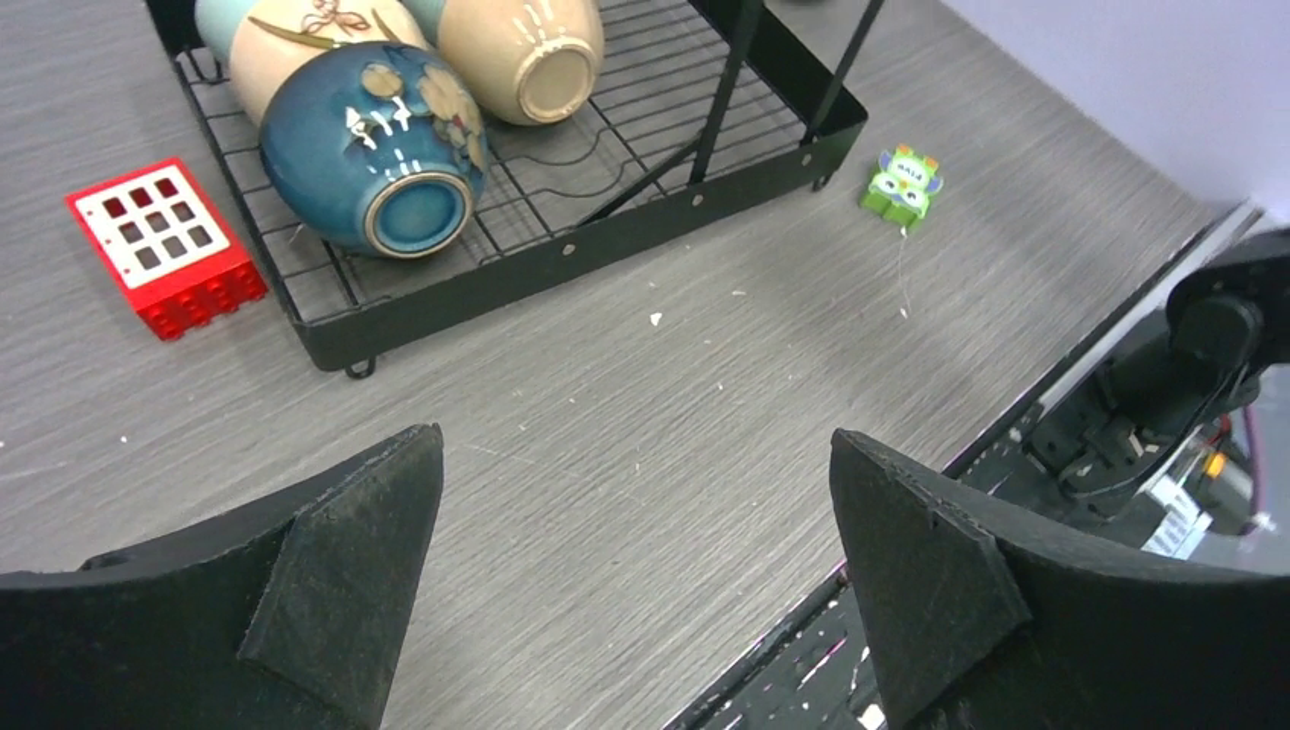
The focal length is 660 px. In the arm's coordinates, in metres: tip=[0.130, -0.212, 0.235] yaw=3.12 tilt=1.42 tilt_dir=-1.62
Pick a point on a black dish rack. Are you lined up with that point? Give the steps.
Black dish rack: pixel (718, 122)
Spot straight below the gripper: (561, 624)
Error right in the image ≈ 0.064 m
Error up in the image ≈ 0.249 m
Image right, in the arm's axes = (cos(yaw), sin(yaw)) = (cos(3.12), sin(3.12)) = (-1.000, 0.022)
Image up, in the arm's axes = (-sin(yaw), cos(yaw)) = (-0.022, -1.000)
Move = error right × image right + error up × image up = 0.064 × (-1.000, 0.022) + 0.249 × (-0.022, -1.000) = (-0.069, -0.248) m
Target = tip + move = (0.130, -0.212) + (-0.069, -0.248) = (0.061, -0.460) m
Distance to move = √((-0.069)² + (-0.248)²) = 0.257 m
Lined up (within 0.02 m)? 0.257 ≥ 0.02, so no
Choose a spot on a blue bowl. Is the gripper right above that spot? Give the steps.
Blue bowl: pixel (373, 145)
Spot straight below the gripper: (561, 624)
Error right in the image ≈ -0.114 m
Error up in the image ≈ 0.199 m
Image right, in the arm's axes = (cos(yaw), sin(yaw)) = (cos(3.12), sin(3.12)) = (-1.000, 0.022)
Image up, in the arm's axes = (-sin(yaw), cos(yaw)) = (-0.022, -1.000)
Move = error right × image right + error up × image up = -0.114 × (-1.000, 0.022) + 0.199 × (-0.022, -1.000) = (0.110, -0.202) m
Target = tip + move = (0.130, -0.212) + (0.110, -0.202) = (0.240, -0.414) m
Distance to move = √(0.110² + (-0.202)²) = 0.230 m
Lined up (within 0.02 m)? 0.230 ≥ 0.02, so no
